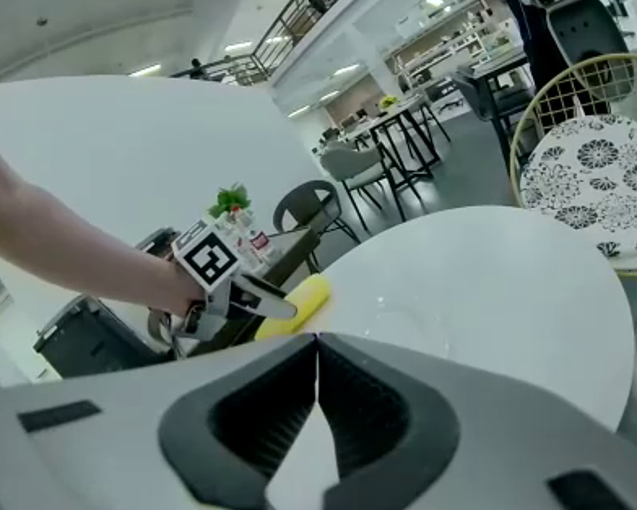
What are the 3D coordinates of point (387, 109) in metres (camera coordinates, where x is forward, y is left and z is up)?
(2.034, -0.667, 1.375)

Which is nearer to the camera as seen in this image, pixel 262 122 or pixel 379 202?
pixel 379 202

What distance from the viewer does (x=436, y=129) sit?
3169 millimetres

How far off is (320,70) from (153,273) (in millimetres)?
5204

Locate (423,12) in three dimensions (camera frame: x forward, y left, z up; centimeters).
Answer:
(260.1, -171.4, 383.6)

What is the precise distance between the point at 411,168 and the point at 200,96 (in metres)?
2.795

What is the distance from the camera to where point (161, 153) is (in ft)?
7.106

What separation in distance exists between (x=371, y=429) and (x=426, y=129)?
3.210 metres

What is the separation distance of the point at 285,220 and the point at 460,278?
189.3 centimetres

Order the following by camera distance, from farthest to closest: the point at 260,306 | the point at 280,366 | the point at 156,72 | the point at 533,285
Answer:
1. the point at 156,72
2. the point at 260,306
3. the point at 533,285
4. the point at 280,366

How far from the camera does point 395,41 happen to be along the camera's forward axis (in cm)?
319.2

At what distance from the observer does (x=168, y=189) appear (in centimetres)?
217.3

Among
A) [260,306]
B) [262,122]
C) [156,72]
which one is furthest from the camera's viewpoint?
[156,72]

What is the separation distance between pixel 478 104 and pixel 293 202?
161.5cm

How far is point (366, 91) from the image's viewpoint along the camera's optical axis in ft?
13.280

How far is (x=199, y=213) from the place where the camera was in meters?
2.347

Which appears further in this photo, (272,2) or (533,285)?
(272,2)

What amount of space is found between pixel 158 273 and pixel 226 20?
643.2cm

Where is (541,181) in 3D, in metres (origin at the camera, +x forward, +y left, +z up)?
(0.470, -0.566, 0.167)

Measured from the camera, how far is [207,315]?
32.4cm

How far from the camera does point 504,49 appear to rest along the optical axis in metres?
1.125

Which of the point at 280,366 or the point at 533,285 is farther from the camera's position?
the point at 533,285

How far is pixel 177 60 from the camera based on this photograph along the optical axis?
174.17 inches
